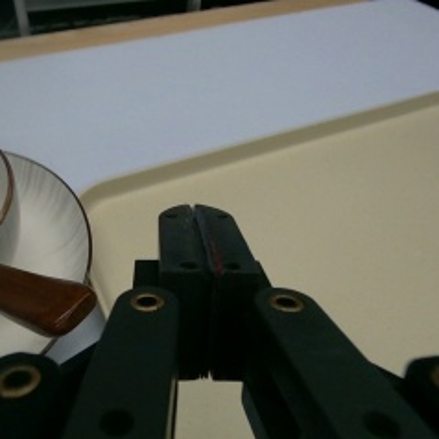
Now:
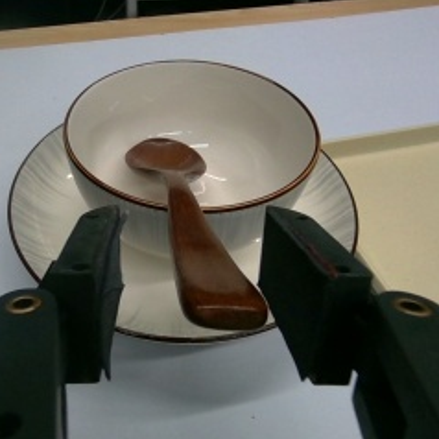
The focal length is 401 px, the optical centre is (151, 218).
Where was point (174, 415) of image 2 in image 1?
out of view
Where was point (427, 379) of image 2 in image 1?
on the gripper
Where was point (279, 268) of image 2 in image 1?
on the gripper
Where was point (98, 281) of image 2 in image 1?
on the gripper
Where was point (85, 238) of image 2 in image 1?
on the gripper
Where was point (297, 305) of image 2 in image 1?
on the gripper
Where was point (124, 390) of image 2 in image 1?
out of view
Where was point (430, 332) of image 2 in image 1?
on the gripper
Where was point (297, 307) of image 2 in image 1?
on the gripper
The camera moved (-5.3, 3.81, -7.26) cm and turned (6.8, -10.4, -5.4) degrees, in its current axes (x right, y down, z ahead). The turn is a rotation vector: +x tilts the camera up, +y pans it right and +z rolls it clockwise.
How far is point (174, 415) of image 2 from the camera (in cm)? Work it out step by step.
In image 1: out of view, so can't triangulate
Estimated depth ≈ 18.7 cm
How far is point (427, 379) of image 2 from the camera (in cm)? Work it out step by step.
In image 1: it moves with the camera, so can't triangulate
Estimated depth ≈ 5.3 cm
